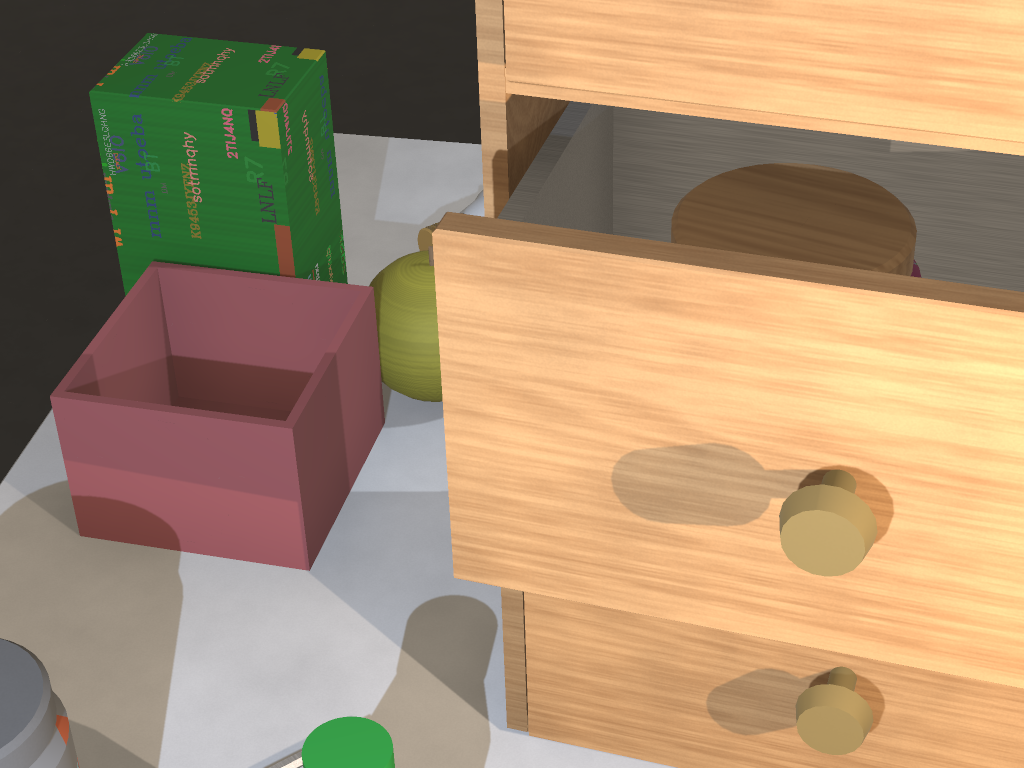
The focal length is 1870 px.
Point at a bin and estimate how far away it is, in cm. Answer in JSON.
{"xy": [219, 456], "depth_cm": 83.1}
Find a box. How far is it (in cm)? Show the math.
Location: (221, 158)
Opposite edges: (204, 38), (226, 269)
Size in the image = sqrt((226 - 204)^2 + (269 - 38)^2) = 232 px
Physical size ≈ 11.4 cm
Depth = focal length * physical size / size in the image = 1870 * 11.4 / 232 = 91.9 cm
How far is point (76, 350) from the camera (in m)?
2.65
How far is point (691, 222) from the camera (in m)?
0.59
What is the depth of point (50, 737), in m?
0.59
